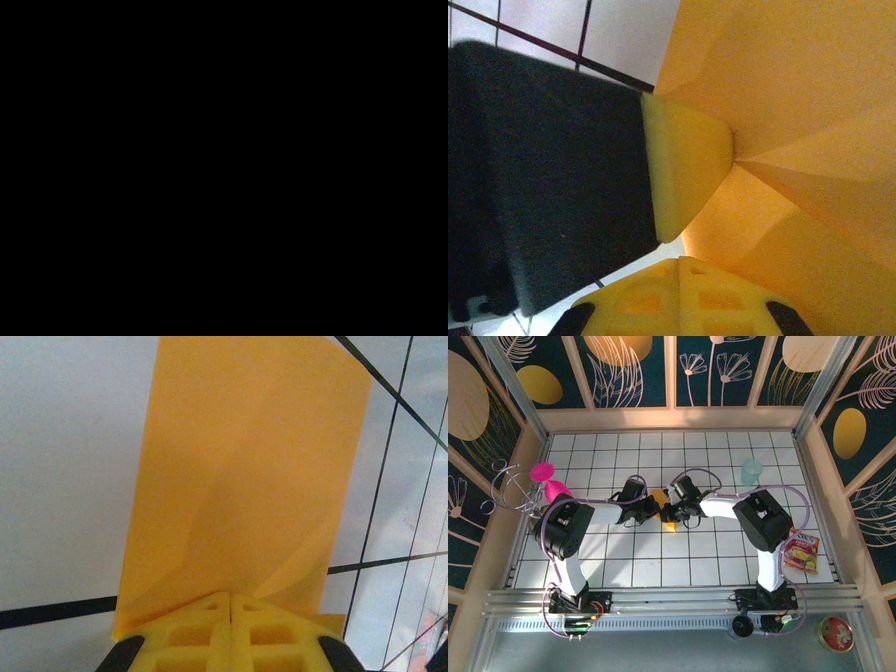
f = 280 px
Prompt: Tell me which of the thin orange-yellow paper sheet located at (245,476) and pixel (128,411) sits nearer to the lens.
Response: pixel (128,411)

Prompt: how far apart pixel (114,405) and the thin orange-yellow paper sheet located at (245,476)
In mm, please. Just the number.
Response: 45

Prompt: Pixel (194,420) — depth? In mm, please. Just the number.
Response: 74

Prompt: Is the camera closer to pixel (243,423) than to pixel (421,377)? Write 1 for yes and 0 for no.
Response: 1

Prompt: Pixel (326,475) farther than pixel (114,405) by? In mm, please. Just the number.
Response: 61

